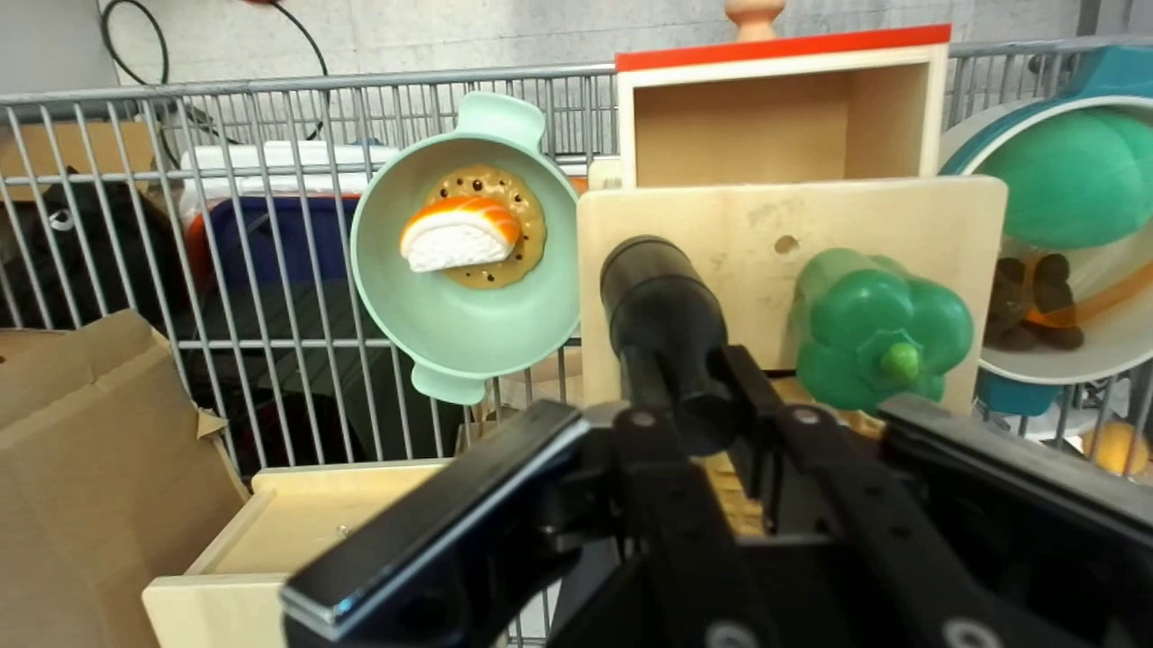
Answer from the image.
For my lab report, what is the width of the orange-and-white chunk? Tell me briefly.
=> Maybe 3.3 centimetres.
